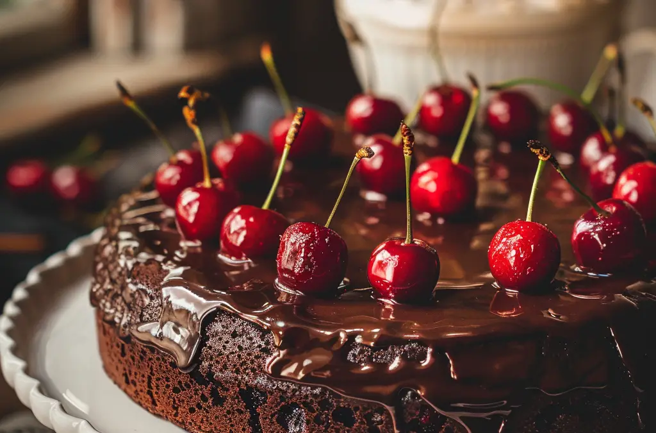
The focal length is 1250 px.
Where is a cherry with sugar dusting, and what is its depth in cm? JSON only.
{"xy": [405, 254], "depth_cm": 37.4}
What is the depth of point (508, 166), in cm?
50.1
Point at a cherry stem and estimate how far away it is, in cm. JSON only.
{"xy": [564, 91], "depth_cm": 44.9}
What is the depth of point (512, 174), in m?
0.491
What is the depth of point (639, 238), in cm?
39.6
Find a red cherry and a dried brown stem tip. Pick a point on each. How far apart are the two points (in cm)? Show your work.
Red cherry: pixel (609, 238), depth ≈ 39.3 cm
Dried brown stem tip: pixel (295, 126), depth ≈ 38.5 cm
Offset across the image ≈ 10.4 cm
Depth offset = 39.3 − 38.5 = 0.8 cm
Total distance = √(offset across the image² + depth offset²) = √(10.4² + 0.8²) = 10.4 cm
